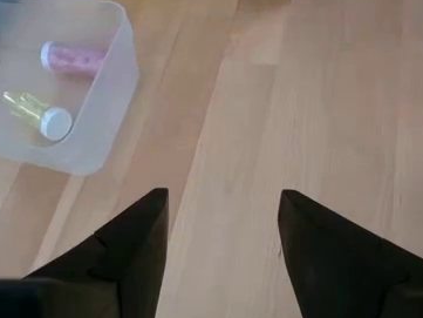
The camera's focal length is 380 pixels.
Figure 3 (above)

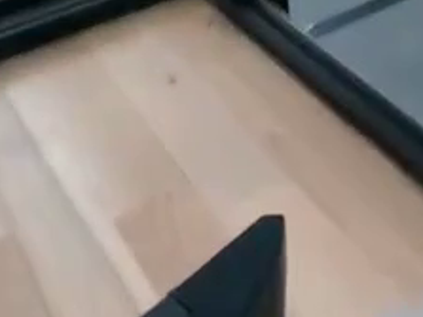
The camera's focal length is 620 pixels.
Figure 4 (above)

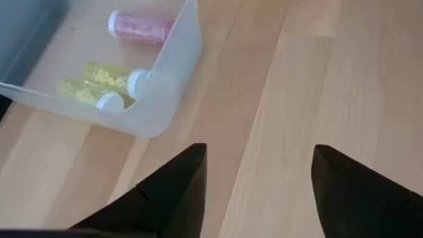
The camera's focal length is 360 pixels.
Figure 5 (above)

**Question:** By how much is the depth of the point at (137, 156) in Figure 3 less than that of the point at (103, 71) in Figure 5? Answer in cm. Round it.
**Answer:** 5 cm

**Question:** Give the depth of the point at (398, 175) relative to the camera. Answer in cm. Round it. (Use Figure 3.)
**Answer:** 27 cm

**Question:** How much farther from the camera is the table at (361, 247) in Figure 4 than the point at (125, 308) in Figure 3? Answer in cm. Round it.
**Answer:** 24 cm

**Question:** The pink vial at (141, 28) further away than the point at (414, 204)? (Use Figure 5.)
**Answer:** Yes

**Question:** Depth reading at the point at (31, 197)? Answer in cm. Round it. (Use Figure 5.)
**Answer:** 31 cm

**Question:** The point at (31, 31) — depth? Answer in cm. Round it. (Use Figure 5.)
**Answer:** 37 cm

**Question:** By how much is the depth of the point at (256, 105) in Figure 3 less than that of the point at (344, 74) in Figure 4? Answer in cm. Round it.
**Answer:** 8 cm

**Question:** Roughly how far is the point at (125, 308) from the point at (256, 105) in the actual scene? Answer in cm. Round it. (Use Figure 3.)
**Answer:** 26 cm

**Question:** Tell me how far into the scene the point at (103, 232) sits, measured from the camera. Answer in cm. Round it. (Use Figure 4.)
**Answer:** 34 cm

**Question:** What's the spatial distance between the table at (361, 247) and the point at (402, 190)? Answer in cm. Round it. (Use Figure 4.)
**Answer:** 5 cm

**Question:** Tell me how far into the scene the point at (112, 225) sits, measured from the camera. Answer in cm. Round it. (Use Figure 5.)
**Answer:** 6 cm

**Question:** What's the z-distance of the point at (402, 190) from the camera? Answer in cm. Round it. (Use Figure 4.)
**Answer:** 33 cm

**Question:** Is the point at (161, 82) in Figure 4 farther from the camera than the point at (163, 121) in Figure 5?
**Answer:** Yes

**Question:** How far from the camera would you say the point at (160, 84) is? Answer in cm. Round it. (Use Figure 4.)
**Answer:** 44 cm

